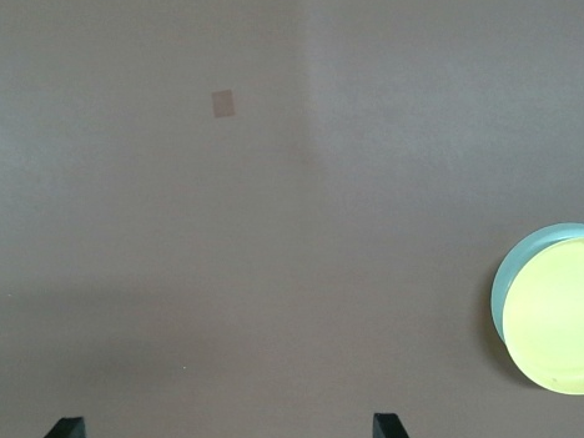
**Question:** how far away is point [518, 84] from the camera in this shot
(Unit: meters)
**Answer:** 0.581 meters from the camera.

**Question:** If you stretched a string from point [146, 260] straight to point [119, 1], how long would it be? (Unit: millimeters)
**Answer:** Close to 298 millimeters.

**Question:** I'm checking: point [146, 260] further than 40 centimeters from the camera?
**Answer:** Yep.

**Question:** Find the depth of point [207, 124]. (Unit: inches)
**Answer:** It's about 22.1 inches away.

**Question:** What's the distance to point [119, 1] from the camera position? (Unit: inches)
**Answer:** Approximately 21.6 inches.

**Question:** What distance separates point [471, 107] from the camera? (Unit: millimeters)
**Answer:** I'd estimate 579 millimeters.

